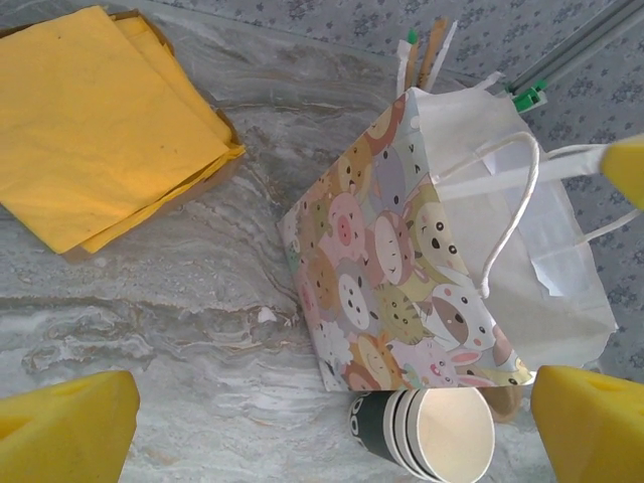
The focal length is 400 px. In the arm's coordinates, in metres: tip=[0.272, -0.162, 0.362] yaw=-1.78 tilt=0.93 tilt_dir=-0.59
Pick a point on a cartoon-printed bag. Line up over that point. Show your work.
Cartoon-printed bag: at (392, 261)
Where the gripper would land: (173, 402)
Offset right in the picture ≈ 0.117 m
Offset up in the picture ≈ 0.095 m
Picture right, in the arm's axes = (cos(yaw), sin(yaw)) = (cos(-1.78), sin(-1.78)) = (-0.208, -0.978)
Picture up, in the arm's axes = (-sin(yaw), cos(yaw)) = (0.978, -0.208)
Move = offset right · picture right + offset up · picture up = 0.117 · (-0.208, -0.978) + 0.095 · (0.978, -0.208) = (0.069, -0.134) m
Target = tip + move = (0.272, -0.162) + (0.069, -0.134) = (0.341, -0.296) m
Length of the move = √(0.069² + (-0.134)²) = 0.151 m
Lined up to begin with (within 0.02 m)? 0.151 ≥ 0.02, so no
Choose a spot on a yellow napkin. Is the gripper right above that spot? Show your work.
Yellow napkin: at (102, 140)
Where the gripper would land: (173, 402)
Offset right in the picture ≈ -0.104 m
Offset up in the picture ≈ 0.233 m
Picture right, in the arm's axes = (cos(yaw), sin(yaw)) = (cos(-1.78), sin(-1.78)) = (-0.208, -0.978)
Picture up, in the arm's axes = (-sin(yaw), cos(yaw)) = (0.978, -0.208)
Move = offset right · picture right + offset up · picture up = -0.104 · (-0.208, -0.978) + 0.233 · (0.978, -0.208) = (0.250, 0.053) m
Target = tip + move = (0.272, -0.162) + (0.250, 0.053) = (0.522, -0.109) m
Length of the move = √(0.250² + 0.053²) = 0.256 m
Lined up (within 0.02 m)? 0.256 ≥ 0.02, so no
